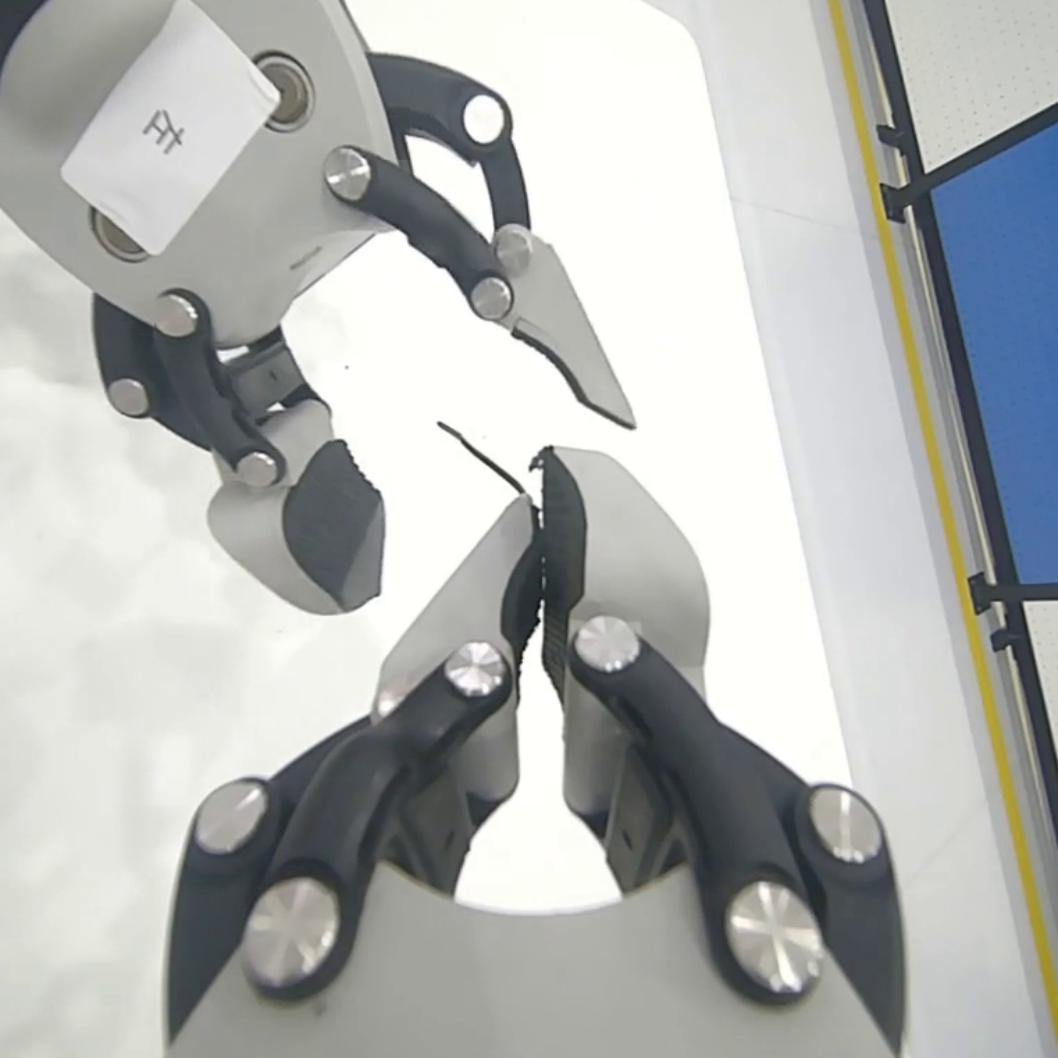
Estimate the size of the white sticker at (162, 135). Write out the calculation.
Real size: about 3.8 cm
Edge pixels: (103, 213), (234, 44)
Size in pixels = sqrt((234 - 103)^2 + (213 - 44)^2) = 214 px
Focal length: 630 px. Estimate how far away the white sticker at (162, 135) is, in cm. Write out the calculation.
Distance = focal length * real size / size in pixels = 630 * 3.8 / 214 = 11.2 cm
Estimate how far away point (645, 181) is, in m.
0.505
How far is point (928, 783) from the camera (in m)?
1.736
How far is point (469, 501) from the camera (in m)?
0.369
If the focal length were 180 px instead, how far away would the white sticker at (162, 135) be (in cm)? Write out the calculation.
Distance = focal length * real size / size in pixels = 180 * 3.8 / 214 = 3.2 cm
